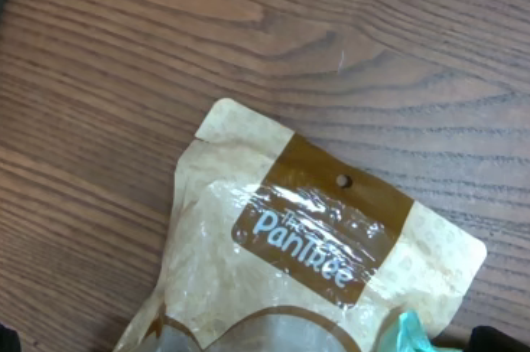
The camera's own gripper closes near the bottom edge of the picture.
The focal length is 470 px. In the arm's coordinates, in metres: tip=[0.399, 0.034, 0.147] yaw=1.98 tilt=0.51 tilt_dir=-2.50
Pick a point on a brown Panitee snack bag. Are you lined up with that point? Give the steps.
Brown Panitee snack bag: at (306, 253)
Spot straight below the gripper: (268, 263)
Gap right in the image ≈ 0.019 m
Gap up in the image ≈ 0.005 m
Image right, in the arm's axes = (cos(yaw), sin(yaw)) = (cos(1.98), sin(1.98)) = (-0.398, 0.917)
Image up, in the arm's axes = (-sin(yaw), cos(yaw)) = (-0.917, -0.398)
Move = gap right · image right + gap up · image up = 0.019 · (-0.398, 0.917) + 0.005 · (-0.917, -0.398) = (-0.012, 0.015) m
New position = tip + move = (0.399, 0.034) + (-0.012, 0.015) = (0.387, 0.049) m
Length of the move = √((-0.012)² + 0.015²) = 0.019 m
Lined up (within 0.02 m)? 0.019 < 0.02, so yes
